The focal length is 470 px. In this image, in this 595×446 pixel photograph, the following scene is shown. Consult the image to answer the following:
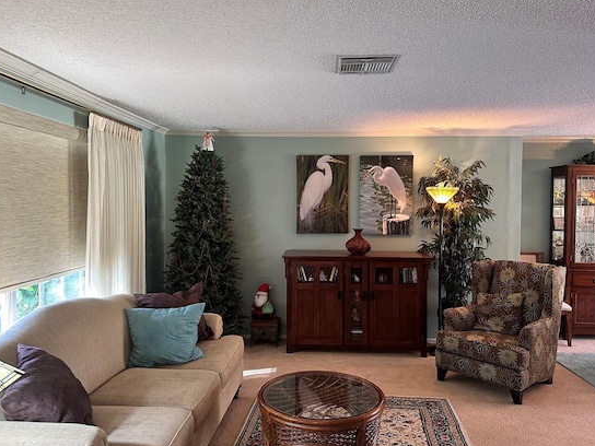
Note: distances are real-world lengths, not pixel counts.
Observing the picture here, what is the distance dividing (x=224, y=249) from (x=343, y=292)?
1.32m

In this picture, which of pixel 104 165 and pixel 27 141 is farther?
pixel 104 165

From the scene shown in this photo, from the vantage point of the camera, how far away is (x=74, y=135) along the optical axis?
3494 millimetres

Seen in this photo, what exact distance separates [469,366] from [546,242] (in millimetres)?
2741

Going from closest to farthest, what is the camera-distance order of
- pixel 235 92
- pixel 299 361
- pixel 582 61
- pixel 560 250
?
1. pixel 582 61
2. pixel 235 92
3. pixel 299 361
4. pixel 560 250

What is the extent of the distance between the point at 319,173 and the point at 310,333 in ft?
5.85

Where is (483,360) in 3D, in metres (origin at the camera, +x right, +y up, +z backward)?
(1.52, -1.12, -3.81)

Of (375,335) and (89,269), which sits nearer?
(89,269)

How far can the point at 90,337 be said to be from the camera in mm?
2877

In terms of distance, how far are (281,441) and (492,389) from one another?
225 cm

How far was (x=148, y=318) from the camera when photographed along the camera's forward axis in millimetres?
3284

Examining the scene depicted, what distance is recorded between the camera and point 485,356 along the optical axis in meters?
3.79

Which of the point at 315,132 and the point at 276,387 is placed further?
the point at 315,132

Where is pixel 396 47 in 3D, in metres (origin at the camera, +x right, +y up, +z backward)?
(0.51, 0.91, -2.39)

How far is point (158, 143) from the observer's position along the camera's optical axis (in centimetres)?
521

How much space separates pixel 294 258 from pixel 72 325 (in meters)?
2.43

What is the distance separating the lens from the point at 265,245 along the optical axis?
5.44m

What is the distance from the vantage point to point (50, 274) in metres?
3.30

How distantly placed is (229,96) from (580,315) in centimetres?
475

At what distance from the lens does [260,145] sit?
17.7 feet

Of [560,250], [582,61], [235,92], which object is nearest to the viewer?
[582,61]

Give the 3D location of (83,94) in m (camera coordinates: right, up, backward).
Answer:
(-1.59, 0.96, -3.48)

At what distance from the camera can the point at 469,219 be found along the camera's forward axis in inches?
191
